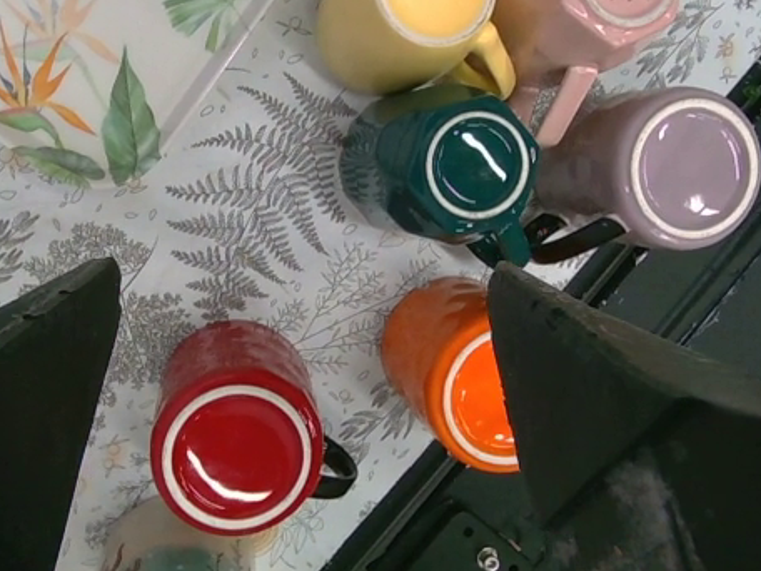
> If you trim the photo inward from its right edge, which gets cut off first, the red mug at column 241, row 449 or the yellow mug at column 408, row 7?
The yellow mug
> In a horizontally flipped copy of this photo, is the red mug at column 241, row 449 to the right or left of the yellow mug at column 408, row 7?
Right
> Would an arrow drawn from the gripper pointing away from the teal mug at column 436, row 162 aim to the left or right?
Left
